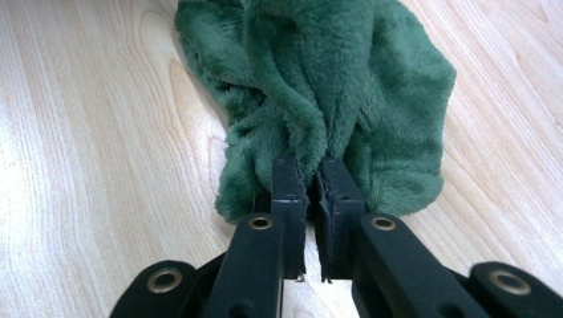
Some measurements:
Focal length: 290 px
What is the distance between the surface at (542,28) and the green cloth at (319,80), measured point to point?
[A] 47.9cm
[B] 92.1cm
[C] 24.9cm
C
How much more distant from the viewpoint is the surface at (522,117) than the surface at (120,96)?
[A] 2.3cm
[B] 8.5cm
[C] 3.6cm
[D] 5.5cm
C
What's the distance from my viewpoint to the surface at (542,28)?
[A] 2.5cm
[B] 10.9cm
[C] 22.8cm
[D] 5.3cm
C
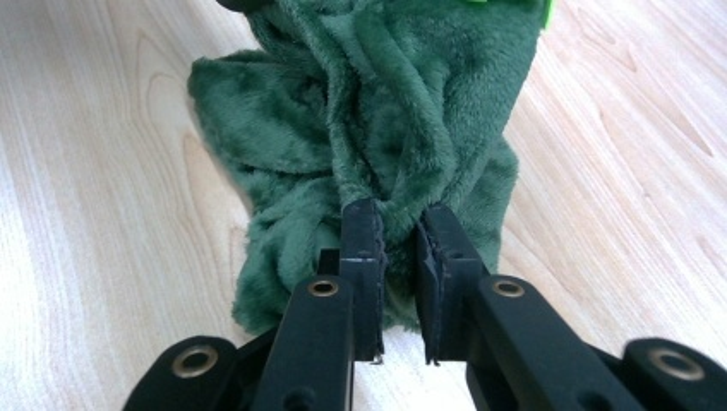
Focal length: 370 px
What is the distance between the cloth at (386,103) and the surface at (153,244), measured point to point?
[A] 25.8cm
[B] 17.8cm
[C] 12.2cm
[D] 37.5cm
C
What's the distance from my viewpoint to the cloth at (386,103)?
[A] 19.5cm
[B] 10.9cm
B
